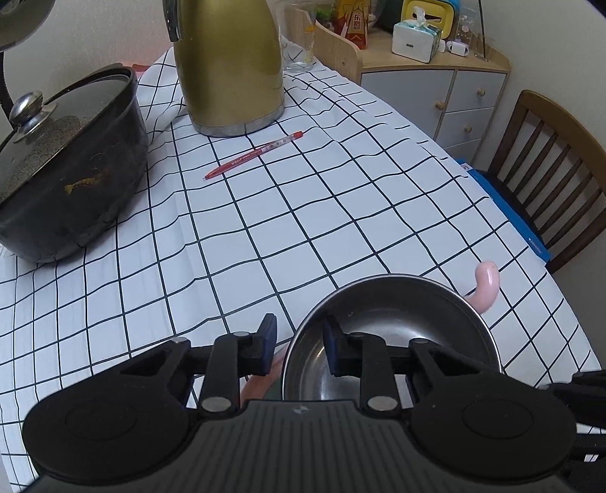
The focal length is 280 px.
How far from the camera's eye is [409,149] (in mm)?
307

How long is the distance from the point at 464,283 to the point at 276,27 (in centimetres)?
35.3

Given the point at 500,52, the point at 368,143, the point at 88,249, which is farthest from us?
the point at 500,52

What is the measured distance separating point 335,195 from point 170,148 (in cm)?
22.6

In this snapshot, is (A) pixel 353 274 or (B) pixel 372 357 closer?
(B) pixel 372 357

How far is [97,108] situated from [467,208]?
1.277ft

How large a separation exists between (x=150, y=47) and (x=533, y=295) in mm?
809

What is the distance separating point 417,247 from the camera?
24.2 cm

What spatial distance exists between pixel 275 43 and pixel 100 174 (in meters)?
0.25

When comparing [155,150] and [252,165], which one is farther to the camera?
[155,150]

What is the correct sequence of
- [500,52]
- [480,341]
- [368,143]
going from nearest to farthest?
[480,341], [368,143], [500,52]

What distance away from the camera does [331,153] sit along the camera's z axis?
1.018 feet

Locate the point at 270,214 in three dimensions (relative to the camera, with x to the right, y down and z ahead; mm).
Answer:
(-28, -36, 266)

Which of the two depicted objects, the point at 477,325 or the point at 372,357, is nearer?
the point at 372,357

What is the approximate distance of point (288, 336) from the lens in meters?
0.20

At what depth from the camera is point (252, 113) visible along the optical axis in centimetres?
32.1

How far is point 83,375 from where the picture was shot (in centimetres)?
17.9

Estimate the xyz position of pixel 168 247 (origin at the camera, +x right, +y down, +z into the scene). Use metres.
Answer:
(-0.123, -0.005, 0.248)

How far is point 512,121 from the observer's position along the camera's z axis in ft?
1.96

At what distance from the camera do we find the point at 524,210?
0.66m

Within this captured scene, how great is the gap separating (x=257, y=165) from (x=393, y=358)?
263 millimetres

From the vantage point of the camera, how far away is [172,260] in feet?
0.79

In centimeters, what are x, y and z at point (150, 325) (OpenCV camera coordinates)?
(-12.4, 6.1, 20.8)
